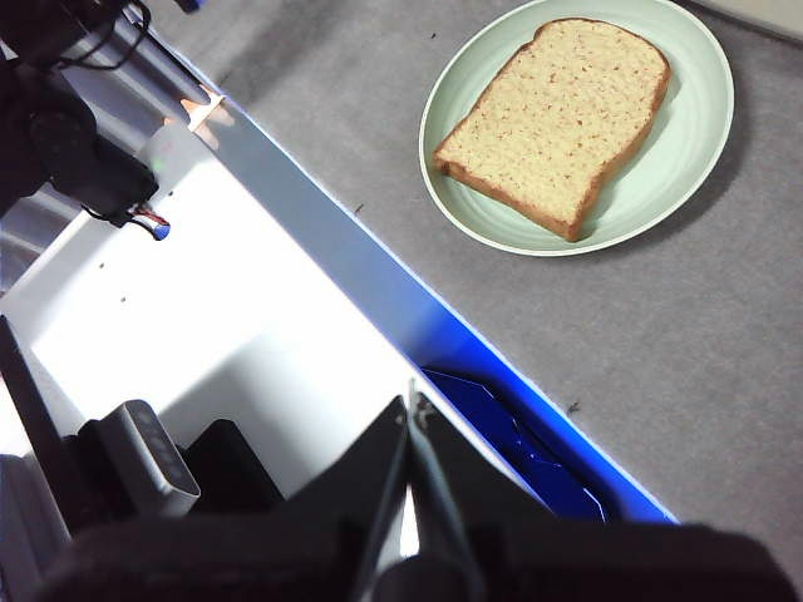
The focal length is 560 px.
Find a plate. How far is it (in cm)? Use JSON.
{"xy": [696, 143], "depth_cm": 35.1}
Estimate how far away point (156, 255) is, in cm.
49.7
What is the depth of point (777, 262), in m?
0.317
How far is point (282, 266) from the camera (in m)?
0.444
